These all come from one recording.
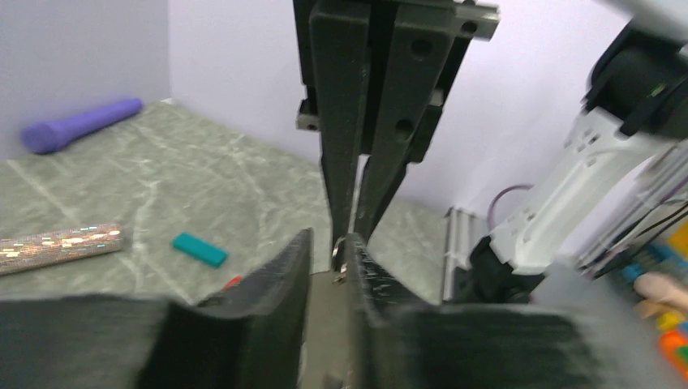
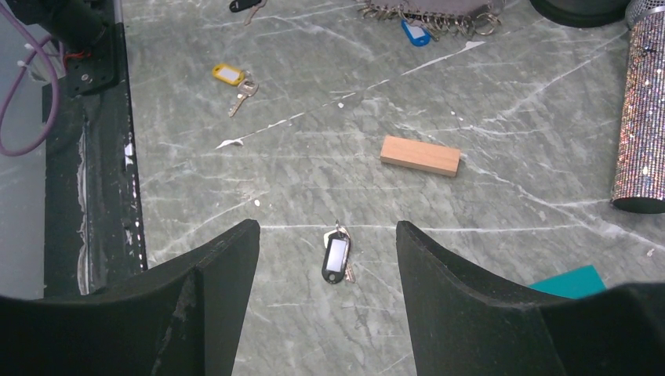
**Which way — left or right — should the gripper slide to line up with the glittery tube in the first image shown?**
left

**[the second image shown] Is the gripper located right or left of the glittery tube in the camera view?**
left

